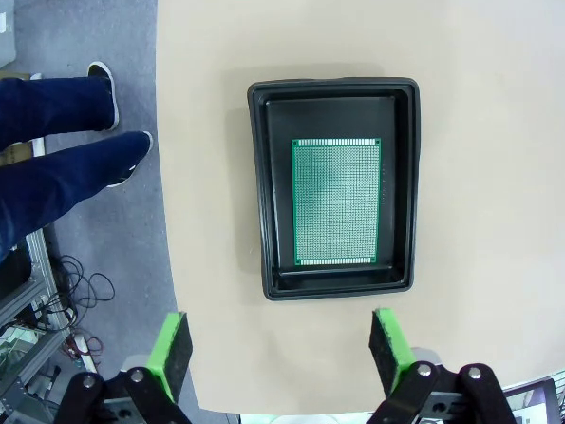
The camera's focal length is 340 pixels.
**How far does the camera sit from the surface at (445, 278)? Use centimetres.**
33.4 cm

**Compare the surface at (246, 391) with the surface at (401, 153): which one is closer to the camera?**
the surface at (401, 153)

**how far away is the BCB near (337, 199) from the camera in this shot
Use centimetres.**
30.9 cm

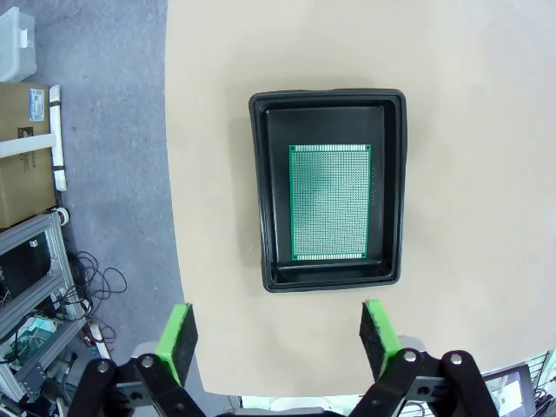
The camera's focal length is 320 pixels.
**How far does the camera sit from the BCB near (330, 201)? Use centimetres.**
30.9 cm

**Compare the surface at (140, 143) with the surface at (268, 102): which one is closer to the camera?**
the surface at (268, 102)

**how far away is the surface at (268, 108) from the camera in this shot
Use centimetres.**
27.4 cm

